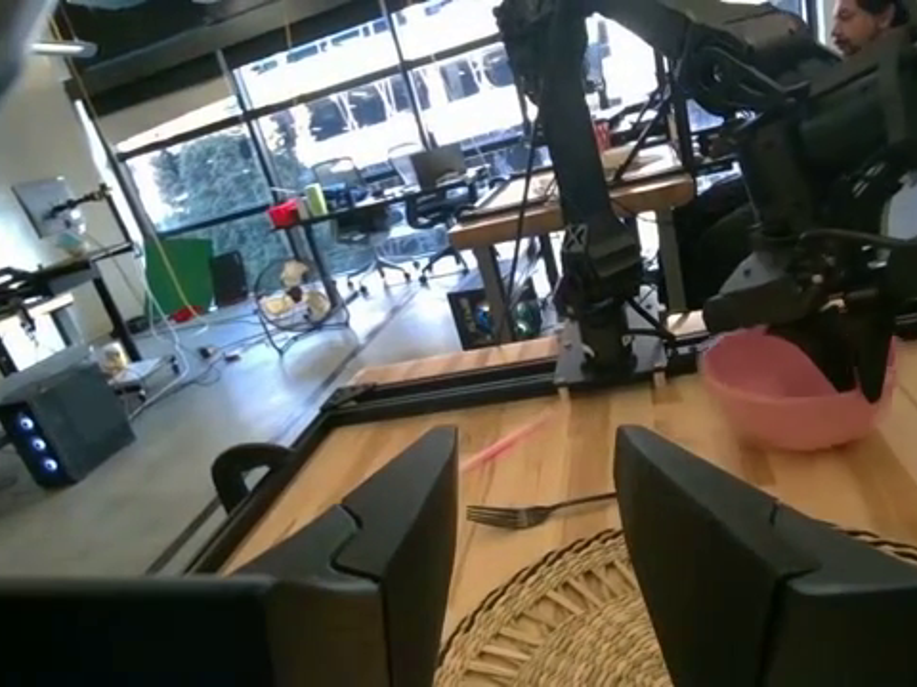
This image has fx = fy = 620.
Query: On which side should I place a label so it stays clear of the pink bowl seen at (788, 411), right or left?
Result: left
Query: Turning the photo upside down by spinning it 180 degrees, on which side would the pink bowl seen at (788, 411) appear, right or left?
Result: left
